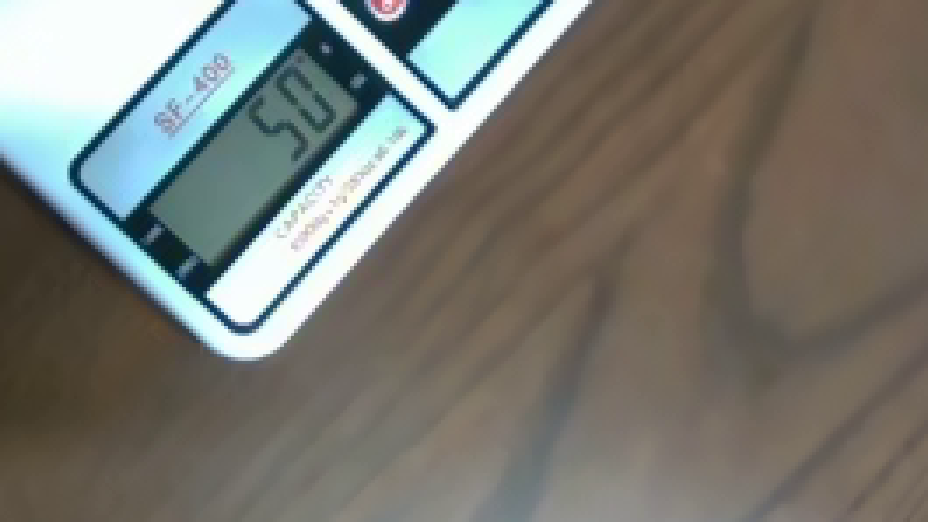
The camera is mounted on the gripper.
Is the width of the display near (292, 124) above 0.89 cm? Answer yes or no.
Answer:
Yes.
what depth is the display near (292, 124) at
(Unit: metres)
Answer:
0.263 m.
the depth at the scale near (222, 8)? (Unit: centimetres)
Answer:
26.0 cm.
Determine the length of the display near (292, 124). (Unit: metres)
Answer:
0.051 m.
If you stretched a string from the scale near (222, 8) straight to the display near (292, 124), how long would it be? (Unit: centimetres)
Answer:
3.1 cm.
